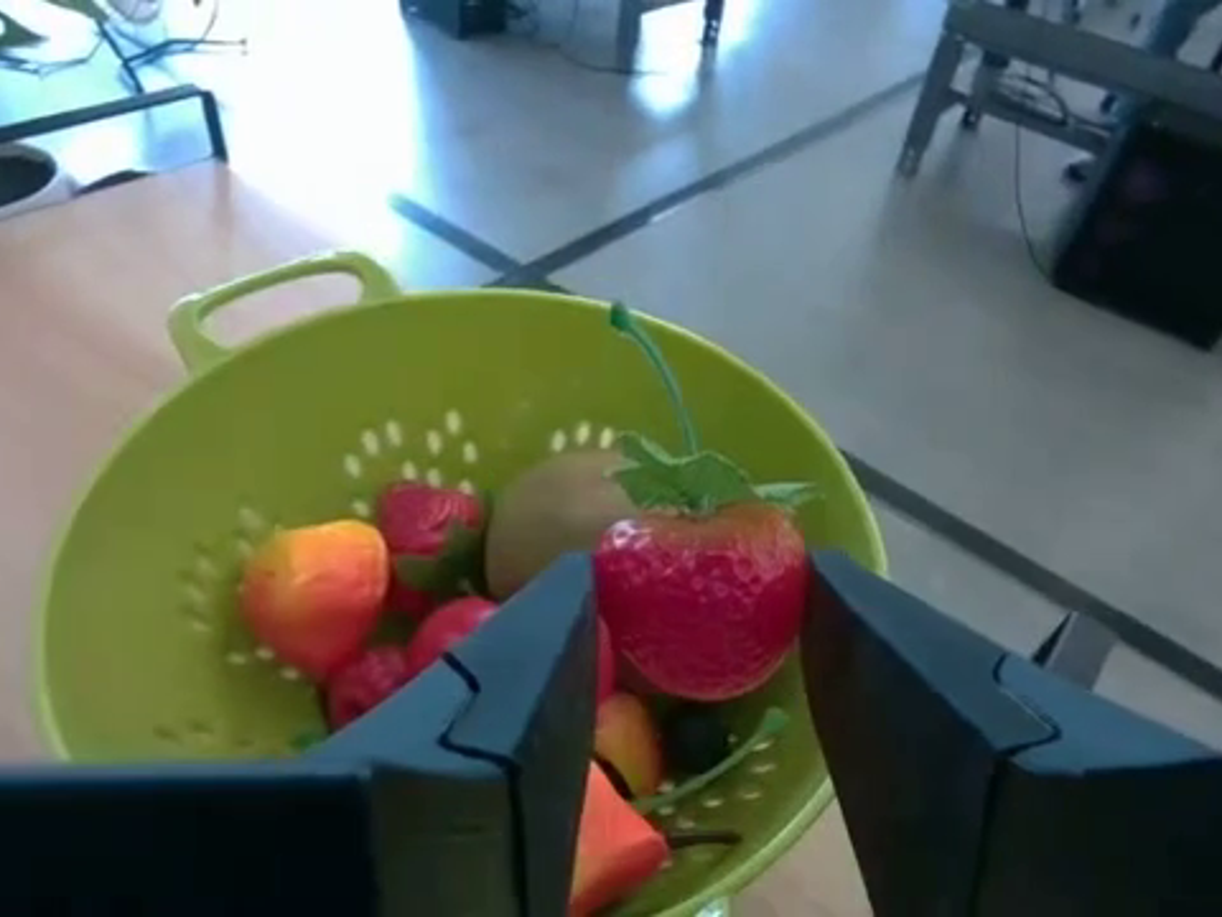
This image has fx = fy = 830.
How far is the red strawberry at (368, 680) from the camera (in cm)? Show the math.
Actual span ~ 2.0 cm
Opposite edges: (327, 708), (404, 657)
Apparent span = sqrt((404 - 327)**2 + (708 - 657)**2) = 92 px
Depth = focal length * actual span / apparent span = 830 * 2.0 / 92 = 18.0 cm
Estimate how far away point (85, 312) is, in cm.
29.1
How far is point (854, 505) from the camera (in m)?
0.171
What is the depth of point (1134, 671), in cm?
147.3
